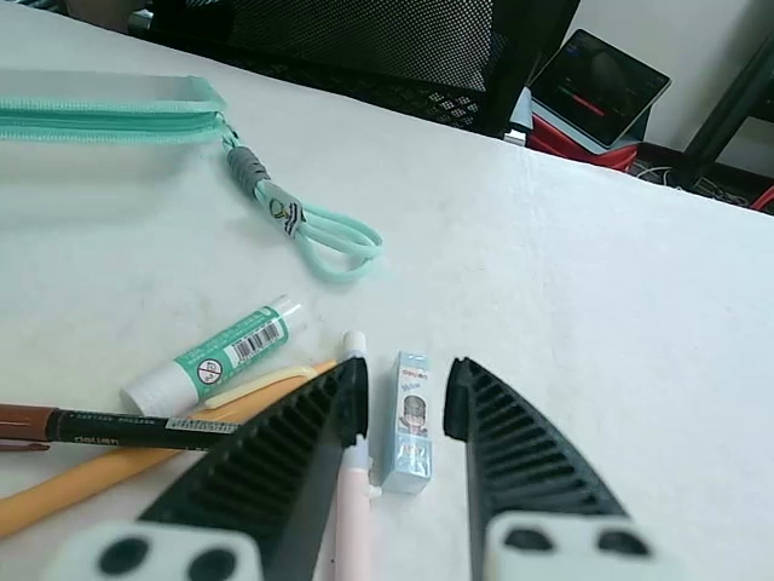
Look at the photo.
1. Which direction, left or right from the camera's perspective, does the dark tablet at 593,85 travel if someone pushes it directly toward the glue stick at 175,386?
left
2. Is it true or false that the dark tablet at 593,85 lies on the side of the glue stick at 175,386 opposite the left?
true
